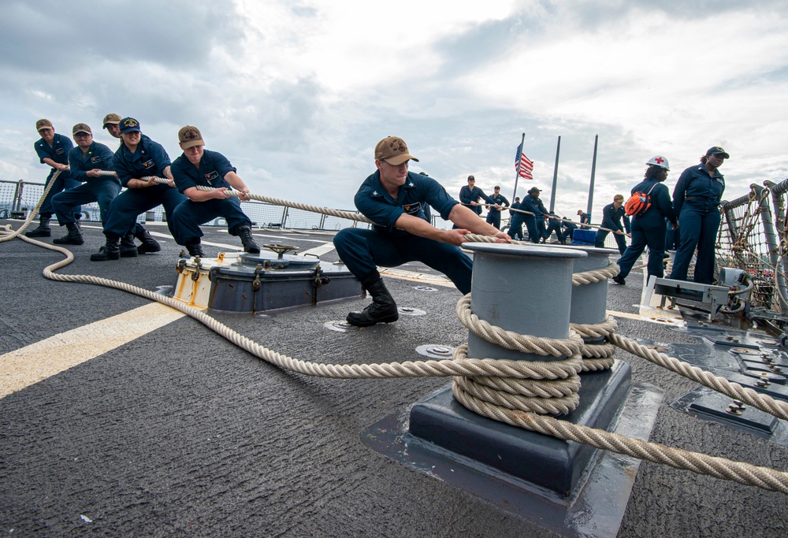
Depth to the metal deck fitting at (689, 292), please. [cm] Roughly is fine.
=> Approximately 489 centimetres
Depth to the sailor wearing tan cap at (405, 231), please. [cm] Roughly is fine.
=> Approximately 368 centimetres
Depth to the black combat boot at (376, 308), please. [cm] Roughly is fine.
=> Approximately 355 centimetres
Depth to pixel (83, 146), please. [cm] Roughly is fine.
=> Approximately 662 centimetres
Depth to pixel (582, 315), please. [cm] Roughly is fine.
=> Approximately 239 centimetres
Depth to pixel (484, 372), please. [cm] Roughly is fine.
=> Approximately 199 centimetres
